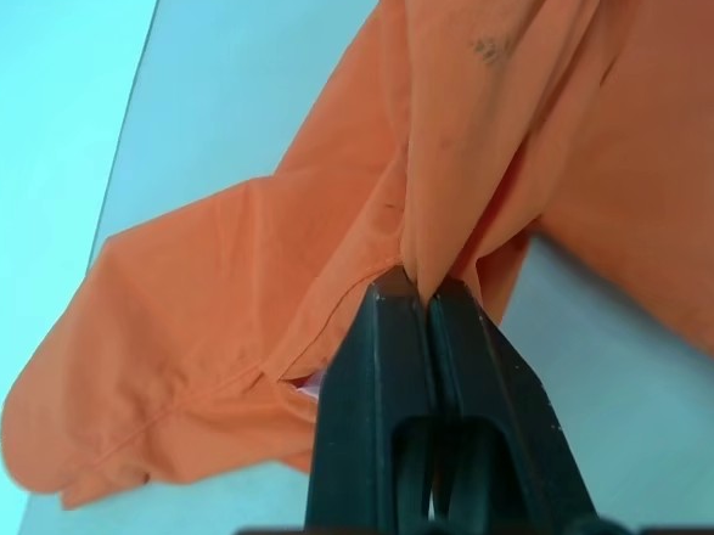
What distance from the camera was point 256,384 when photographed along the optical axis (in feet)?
0.578

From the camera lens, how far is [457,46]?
0.075 m

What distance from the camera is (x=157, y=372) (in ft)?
0.634

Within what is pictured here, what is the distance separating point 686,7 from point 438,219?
5.54 inches

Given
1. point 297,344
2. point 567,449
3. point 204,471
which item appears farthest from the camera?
point 204,471

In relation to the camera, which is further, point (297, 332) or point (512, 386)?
point (297, 332)

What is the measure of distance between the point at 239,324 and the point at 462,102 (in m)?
0.132

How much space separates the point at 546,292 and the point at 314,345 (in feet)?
0.307

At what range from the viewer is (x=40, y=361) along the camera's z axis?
8.30 inches

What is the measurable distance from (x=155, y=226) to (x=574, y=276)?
0.169m

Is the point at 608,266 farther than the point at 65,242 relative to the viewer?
No

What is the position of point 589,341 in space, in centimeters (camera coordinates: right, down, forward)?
(8.2, 2.6, 16.8)

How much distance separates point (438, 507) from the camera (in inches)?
2.74

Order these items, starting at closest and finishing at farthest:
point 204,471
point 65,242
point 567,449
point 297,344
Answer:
point 567,449 → point 297,344 → point 204,471 → point 65,242

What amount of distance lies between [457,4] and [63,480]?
0.748 ft

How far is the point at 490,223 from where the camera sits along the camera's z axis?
103mm

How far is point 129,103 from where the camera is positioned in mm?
287

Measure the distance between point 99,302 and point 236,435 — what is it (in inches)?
3.24

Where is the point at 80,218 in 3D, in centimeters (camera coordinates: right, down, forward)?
(-15.9, -2.9, 27.7)

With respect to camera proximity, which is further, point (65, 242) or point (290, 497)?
point (65, 242)

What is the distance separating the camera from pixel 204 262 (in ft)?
0.633

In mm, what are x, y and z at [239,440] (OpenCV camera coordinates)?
(-45, 66, 185)

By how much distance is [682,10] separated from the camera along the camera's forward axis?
0.151m
